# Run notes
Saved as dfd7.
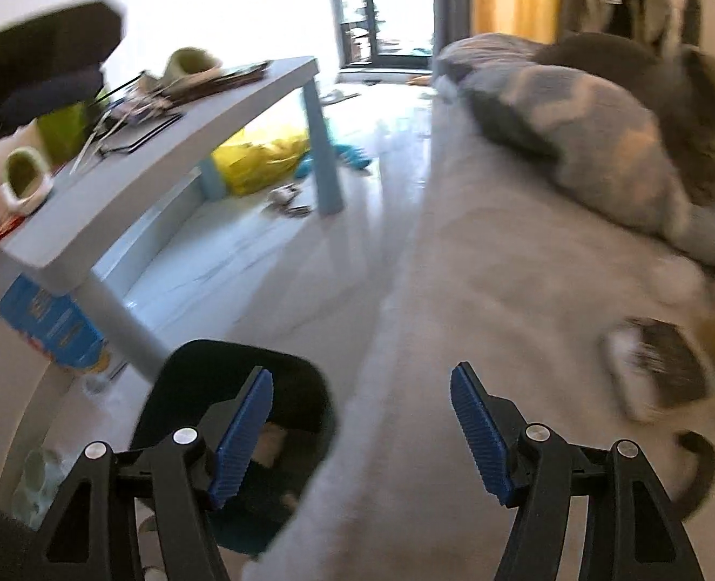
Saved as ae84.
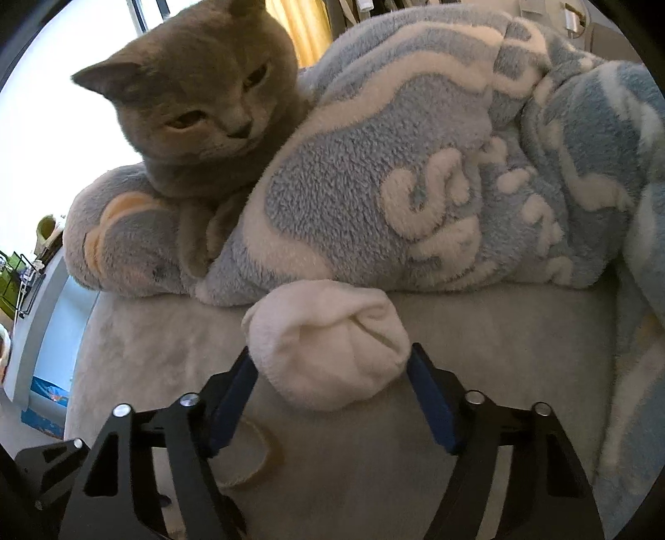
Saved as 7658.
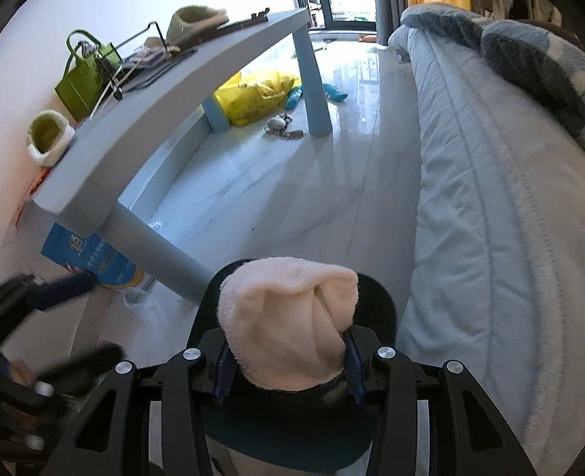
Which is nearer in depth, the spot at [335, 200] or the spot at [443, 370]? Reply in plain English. The spot at [443, 370] is nearer.
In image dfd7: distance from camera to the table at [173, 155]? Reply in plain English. About 36.2 centimetres.
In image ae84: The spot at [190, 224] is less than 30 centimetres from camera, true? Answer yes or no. Yes.
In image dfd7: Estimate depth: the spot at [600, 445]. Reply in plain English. That's 10.9 centimetres.
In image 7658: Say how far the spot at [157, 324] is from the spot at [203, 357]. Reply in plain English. Best guess: 62.5 centimetres.
